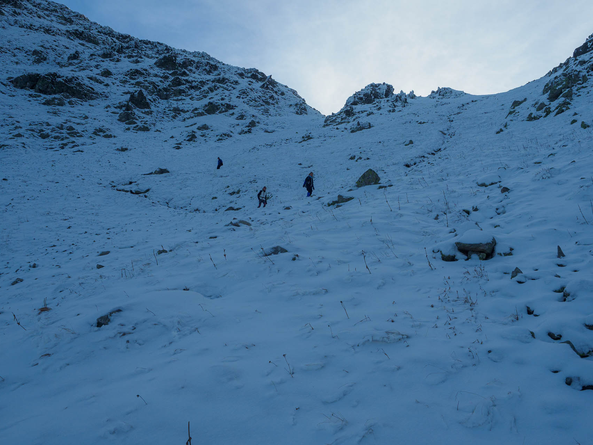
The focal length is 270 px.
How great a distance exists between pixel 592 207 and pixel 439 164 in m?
9.14

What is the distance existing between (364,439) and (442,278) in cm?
317

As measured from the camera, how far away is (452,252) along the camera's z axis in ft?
16.6

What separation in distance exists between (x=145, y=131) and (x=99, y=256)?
123ft

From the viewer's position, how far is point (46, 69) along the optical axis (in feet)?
161

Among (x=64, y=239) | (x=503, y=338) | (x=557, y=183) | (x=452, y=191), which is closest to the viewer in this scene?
(x=503, y=338)

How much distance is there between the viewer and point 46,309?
5938 mm

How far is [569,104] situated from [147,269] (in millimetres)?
23662

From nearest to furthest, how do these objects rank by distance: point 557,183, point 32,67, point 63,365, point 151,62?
point 63,365, point 557,183, point 32,67, point 151,62

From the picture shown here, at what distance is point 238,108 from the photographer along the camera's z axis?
52258mm

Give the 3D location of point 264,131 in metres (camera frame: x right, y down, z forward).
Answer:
(-4.99, -14.52, 43.45)

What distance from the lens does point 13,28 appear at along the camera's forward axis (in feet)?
190

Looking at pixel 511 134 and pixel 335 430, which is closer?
pixel 335 430

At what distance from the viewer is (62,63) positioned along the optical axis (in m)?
53.2

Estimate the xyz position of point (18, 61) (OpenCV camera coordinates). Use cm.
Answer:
(-4808, -2806, 4925)

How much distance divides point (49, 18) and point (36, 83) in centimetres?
4448

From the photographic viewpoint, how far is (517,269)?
13.5 ft

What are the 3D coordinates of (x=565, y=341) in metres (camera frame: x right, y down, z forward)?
(2.87, 1.26, 2.73)

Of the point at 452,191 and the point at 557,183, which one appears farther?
the point at 452,191

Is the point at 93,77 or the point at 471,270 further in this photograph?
the point at 93,77

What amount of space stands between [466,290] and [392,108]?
44471 millimetres

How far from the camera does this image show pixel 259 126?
151 feet

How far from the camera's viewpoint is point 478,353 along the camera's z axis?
286cm
